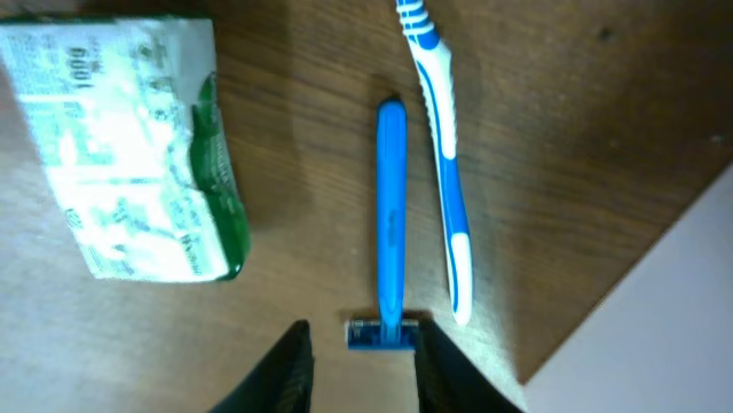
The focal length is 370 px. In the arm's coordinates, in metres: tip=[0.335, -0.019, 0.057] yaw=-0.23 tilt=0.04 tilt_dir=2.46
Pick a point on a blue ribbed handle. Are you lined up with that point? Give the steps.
Blue ribbed handle: pixel (391, 113)
Spot straight below the gripper: (372, 222)
Error right in the picture: about 0.006 m
Error up in the picture: about 0.046 m
Picture right, in the arm's axes = (cos(yaw), sin(yaw)) = (cos(-0.23), sin(-0.23)) = (0.974, -0.228)
Picture up, in the arm's axes = (-sin(yaw), cos(yaw)) = (0.228, 0.974)
Move = error right * picture right + error up * picture up = 0.006 * (0.974, -0.228) + 0.046 * (0.228, 0.974) = (0.016, 0.043) m
New position = tip + move = (0.335, -0.019) + (0.016, 0.043) = (0.351, 0.024) m
Distance to move = sqrt(0.016^2 + 0.043^2) = 0.046 m
Lined up (within 0.02 m)? 0.046 >= 0.02, so no
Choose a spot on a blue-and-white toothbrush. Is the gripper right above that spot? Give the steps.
Blue-and-white toothbrush: pixel (431, 53)
Spot straight below the gripper: (372, 222)
Error right in the picture: about 0.017 m
Error up in the picture: about 0.066 m
Picture right, in the arm's axes = (cos(yaw), sin(yaw)) = (cos(-0.23), sin(-0.23)) = (0.974, -0.228)
Picture up, in the arm's axes = (-sin(yaw), cos(yaw)) = (0.228, 0.974)
Move = error right * picture right + error up * picture up = 0.017 * (0.974, -0.228) + 0.066 * (0.228, 0.974) = (0.032, 0.060) m
New position = tip + move = (0.335, -0.019) + (0.032, 0.060) = (0.367, 0.041) m
Distance to move = sqrt(0.032^2 + 0.060^2) = 0.068 m
Lined up (within 0.02 m)? 0.068 >= 0.02, so no
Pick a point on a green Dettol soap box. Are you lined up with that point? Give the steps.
Green Dettol soap box: pixel (112, 76)
Spot straight below the gripper: (372, 222)
Error right in the picture: about -0.071 m
Error up in the picture: about 0.059 m
Picture right, in the arm's axes = (cos(yaw), sin(yaw)) = (cos(-0.23), sin(-0.23)) = (0.974, -0.228)
Picture up, in the arm's axes = (-sin(yaw), cos(yaw)) = (0.228, 0.974)
Move = error right * picture right + error up * picture up = -0.071 * (0.974, -0.228) + 0.059 * (0.228, 0.974) = (-0.056, 0.074) m
New position = tip + move = (0.335, -0.019) + (-0.056, 0.074) = (0.279, 0.055) m
Distance to move = sqrt((-0.056)^2 + 0.074^2) = 0.093 m
Lined up (within 0.02 m)? 0.093 >= 0.02, so no
